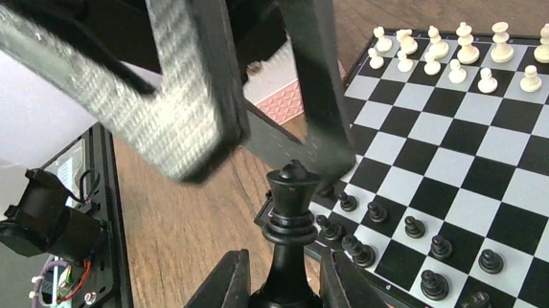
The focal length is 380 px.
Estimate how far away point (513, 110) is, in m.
0.322
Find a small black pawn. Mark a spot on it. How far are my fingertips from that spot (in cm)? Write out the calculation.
Where the fingertips would meet: pixel (285, 272), depth: about 9.5 cm
Small black pawn: pixel (362, 254), depth: about 31.0 cm
Ahead = object depth - fingertip depth = 31.0 - 9.5 = 21.5 cm
Right of the fingertips: about 6.8 cm
Down from the fingertips: about 6.3 cm
Straight-line distance = sqrt(ahead^2 + right^2 + down^2) = sqrt(21.5^2 + 6.8^2 + 6.3^2) = 23.4 cm
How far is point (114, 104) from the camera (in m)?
0.069
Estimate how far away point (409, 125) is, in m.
0.366
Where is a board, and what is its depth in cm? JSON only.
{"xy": [488, 168], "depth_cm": 30.5}
